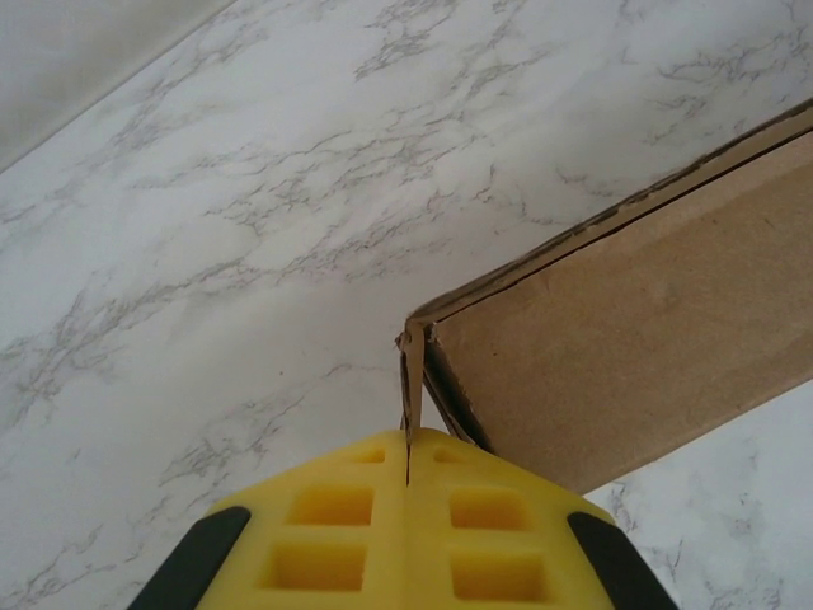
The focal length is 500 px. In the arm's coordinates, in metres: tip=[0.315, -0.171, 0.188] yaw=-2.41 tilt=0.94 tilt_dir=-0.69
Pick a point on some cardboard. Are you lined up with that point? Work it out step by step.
Cardboard: at (656, 320)
Where the gripper would land, going straight down: (478, 495)
Offset right in the picture: about 0.056 m
Offset up in the picture: about 0.033 m
Picture right, in the arm's axes = (cos(yaw), sin(yaw)) = (cos(-2.41), sin(-2.41)) = (-0.744, -0.668)
Picture up, in the arm's axes = (-sin(yaw), cos(yaw)) = (0.668, -0.744)
Move = offset right * picture right + offset up * picture up = 0.056 * (-0.744, -0.668) + 0.033 * (0.668, -0.744) = (-0.020, -0.062) m
Target = tip + move = (0.315, -0.171) + (-0.020, -0.062) = (0.295, -0.233) m
Distance to move = sqrt((-0.020)^2 + (-0.062)^2) = 0.065 m
Lined up (within 0.02 m)? 0.065 >= 0.02, so no
